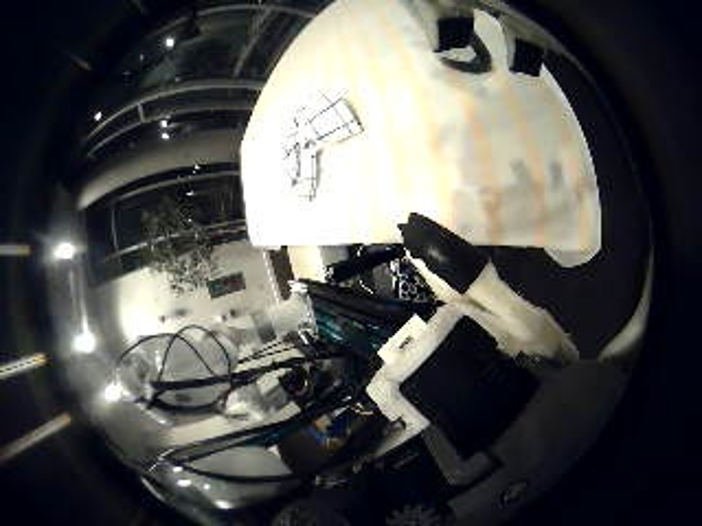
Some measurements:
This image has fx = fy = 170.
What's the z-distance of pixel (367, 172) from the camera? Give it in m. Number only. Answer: 0.302
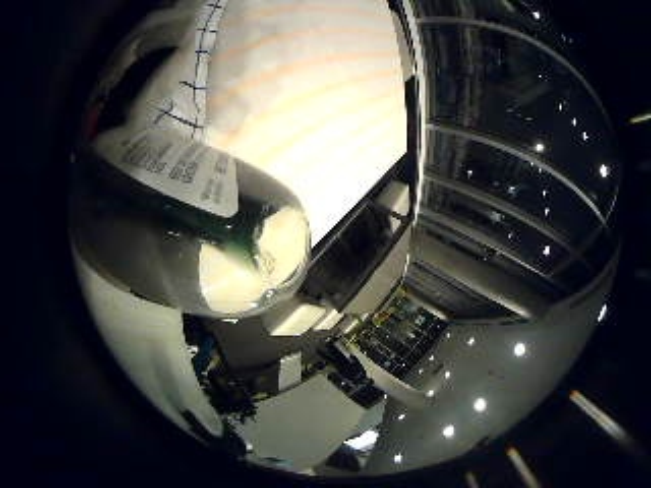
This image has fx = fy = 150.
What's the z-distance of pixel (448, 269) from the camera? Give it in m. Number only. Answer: 2.825
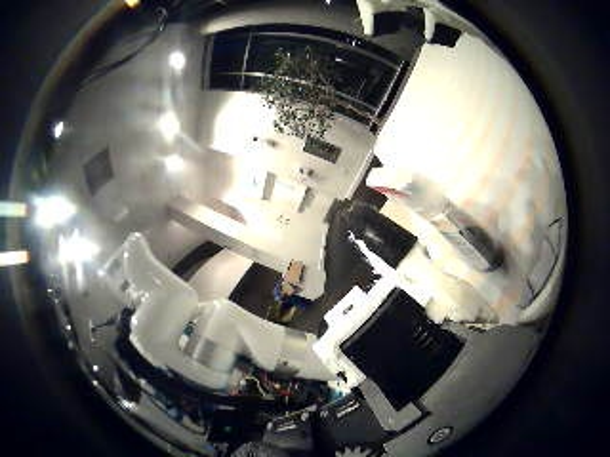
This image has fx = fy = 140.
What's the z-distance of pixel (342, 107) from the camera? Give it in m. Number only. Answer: 2.244
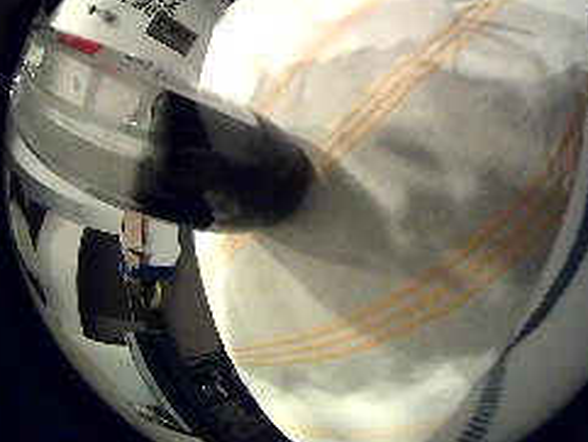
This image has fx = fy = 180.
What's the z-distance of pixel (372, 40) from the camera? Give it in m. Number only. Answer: 0.056
